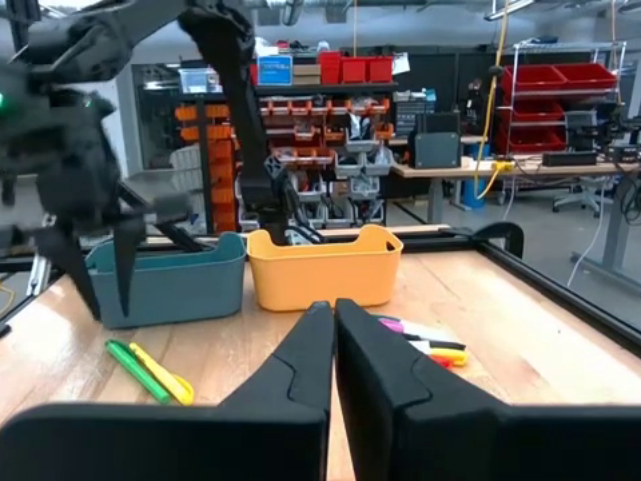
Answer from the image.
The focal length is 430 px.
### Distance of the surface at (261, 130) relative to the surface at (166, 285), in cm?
28.5 centimetres.

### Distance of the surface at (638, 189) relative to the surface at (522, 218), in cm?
168.4 centimetres.

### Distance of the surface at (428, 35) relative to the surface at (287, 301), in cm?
509.4 centimetres.

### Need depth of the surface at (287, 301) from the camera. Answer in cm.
55.4 centimetres.

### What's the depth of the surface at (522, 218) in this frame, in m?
4.380 metres.

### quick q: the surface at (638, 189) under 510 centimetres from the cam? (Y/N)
Y.

